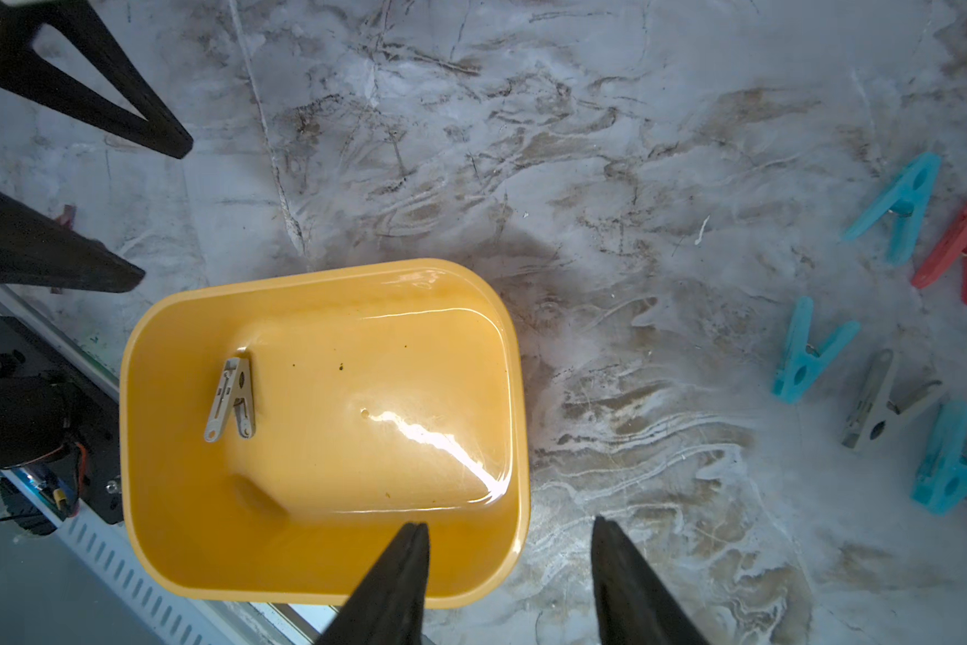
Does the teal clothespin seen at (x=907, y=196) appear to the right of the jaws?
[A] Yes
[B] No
A

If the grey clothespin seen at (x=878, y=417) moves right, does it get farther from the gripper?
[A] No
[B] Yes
B

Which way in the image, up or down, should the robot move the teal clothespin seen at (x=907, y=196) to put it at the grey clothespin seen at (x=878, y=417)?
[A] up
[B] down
B

